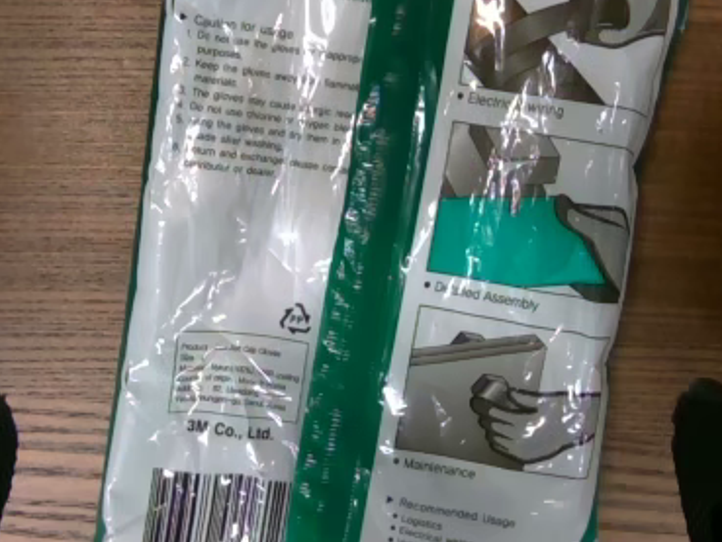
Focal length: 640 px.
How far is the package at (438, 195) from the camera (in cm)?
16.0
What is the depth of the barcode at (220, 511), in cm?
16.8
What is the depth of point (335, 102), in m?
0.158
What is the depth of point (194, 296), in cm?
16.1
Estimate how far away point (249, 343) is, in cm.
16.3
